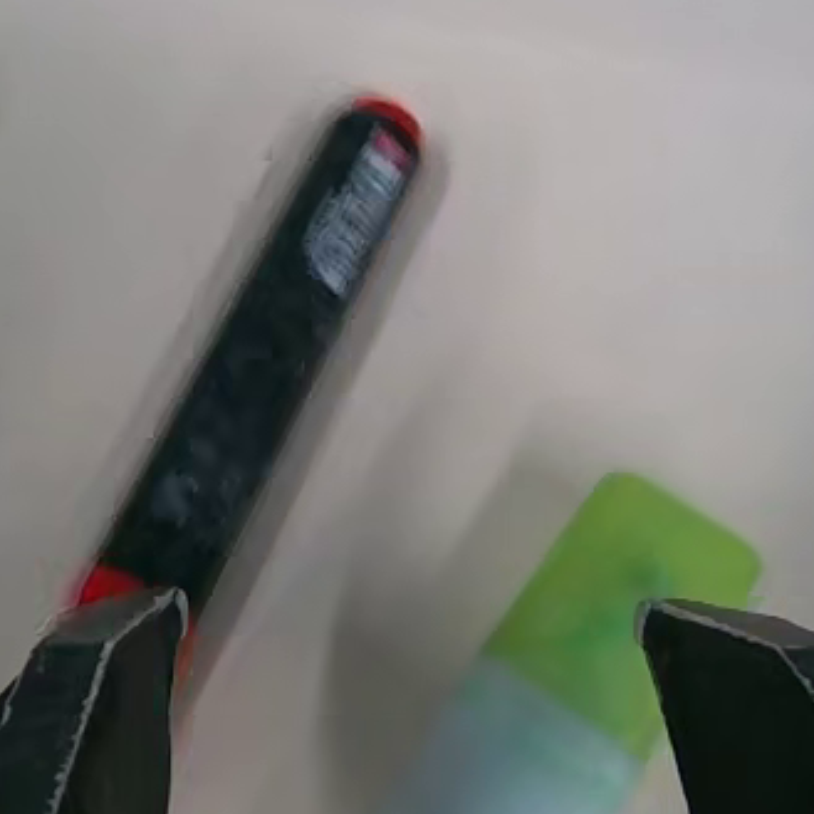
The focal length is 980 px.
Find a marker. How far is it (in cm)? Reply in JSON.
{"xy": [258, 367], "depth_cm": 15.6}
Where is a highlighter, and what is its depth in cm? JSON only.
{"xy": [513, 768], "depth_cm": 14.4}
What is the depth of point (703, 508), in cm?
16.0
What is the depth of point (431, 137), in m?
0.191
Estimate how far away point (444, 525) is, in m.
0.163
